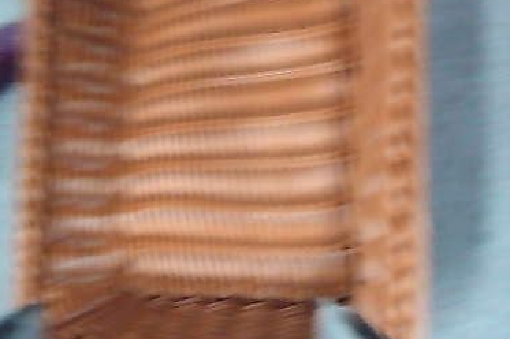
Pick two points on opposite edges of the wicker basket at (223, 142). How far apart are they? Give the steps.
True span ≈ 18.2 cm
Edges: (22, 139), (423, 139)
Apparent span = 423 - 22 = 401 px
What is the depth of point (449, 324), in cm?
28.1
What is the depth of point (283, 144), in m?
0.312
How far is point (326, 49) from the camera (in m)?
0.306
